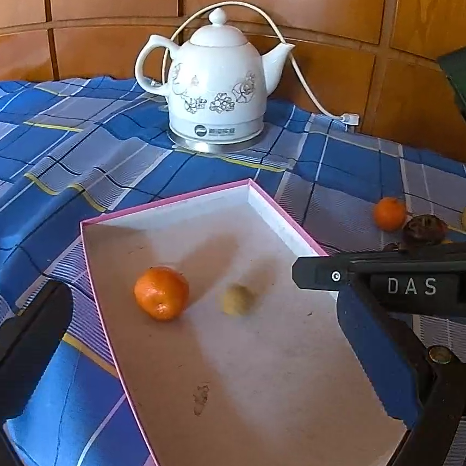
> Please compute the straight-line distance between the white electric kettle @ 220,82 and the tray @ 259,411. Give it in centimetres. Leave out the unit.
38.0
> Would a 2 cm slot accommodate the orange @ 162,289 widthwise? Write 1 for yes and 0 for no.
0
